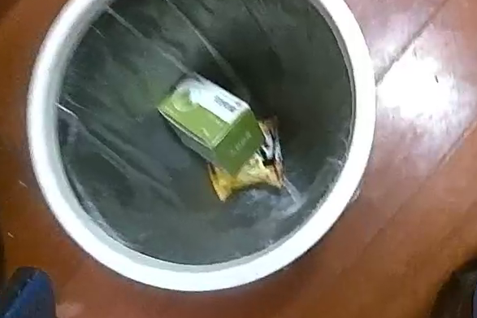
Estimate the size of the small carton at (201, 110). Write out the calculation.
Real size ≈ 10.9 cm
Edge pixels: (175, 87), (251, 155)
Size in pixels = √((251 - 175)² + (155 - 87)²) = 102 px
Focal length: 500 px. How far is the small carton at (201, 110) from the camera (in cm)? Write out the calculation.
Distance from the camera = focal length × real size / size in pixels = 500 × 10.9 / 102 = 53.4 cm
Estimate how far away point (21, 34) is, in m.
0.69
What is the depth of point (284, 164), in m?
0.56
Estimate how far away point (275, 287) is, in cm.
57.4
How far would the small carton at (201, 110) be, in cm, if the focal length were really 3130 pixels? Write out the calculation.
Distance from the camera = focal length × real size / size in pixels = 3130 × 10.9 / 102 = 334.5 cm
